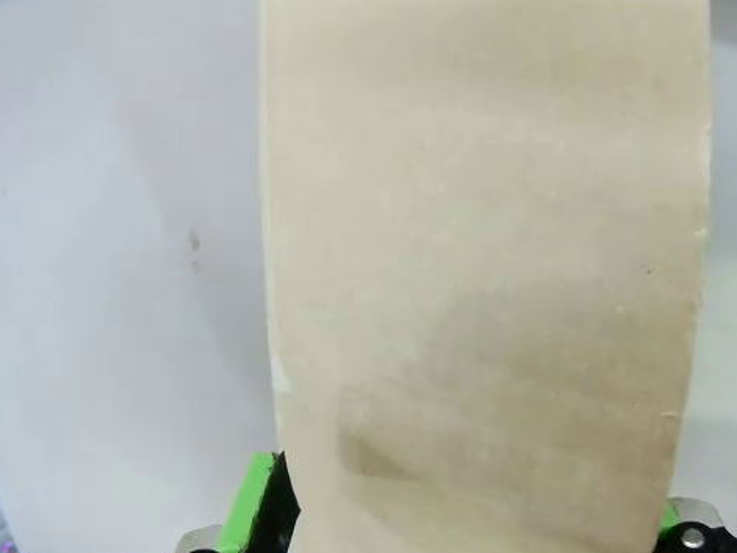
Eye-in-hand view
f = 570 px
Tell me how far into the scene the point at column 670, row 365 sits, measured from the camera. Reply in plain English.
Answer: Seen from the camera, the point at column 670, row 365 lies at a depth of 0.079 m.
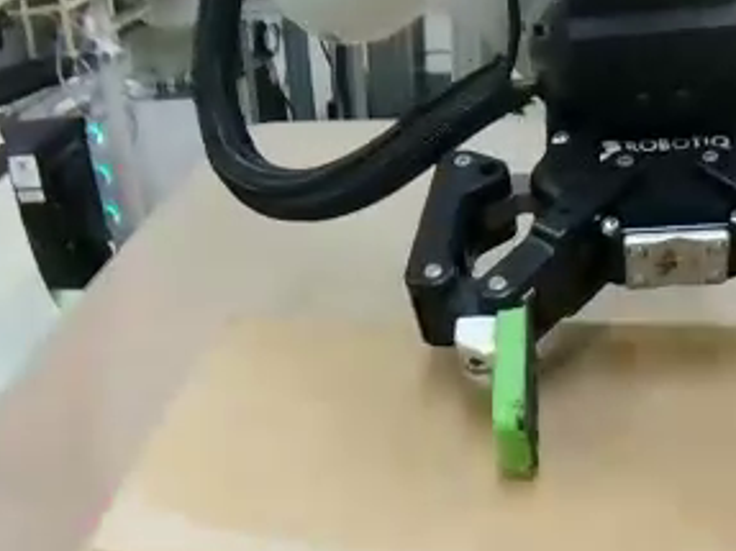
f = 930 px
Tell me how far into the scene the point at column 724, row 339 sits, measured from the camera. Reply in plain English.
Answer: Seen from the camera, the point at column 724, row 339 lies at a depth of 0.287 m.
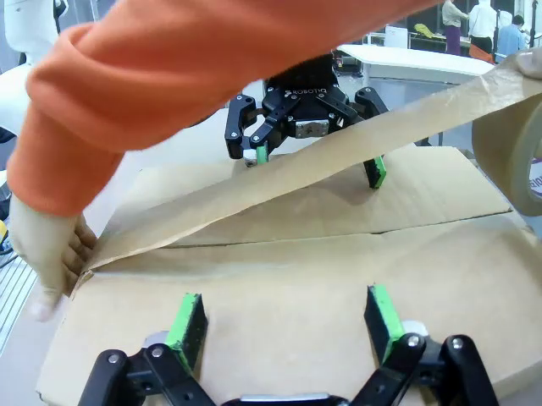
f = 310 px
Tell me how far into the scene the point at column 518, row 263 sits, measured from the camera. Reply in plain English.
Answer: Seen from the camera, the point at column 518, row 263 lies at a depth of 0.158 m.
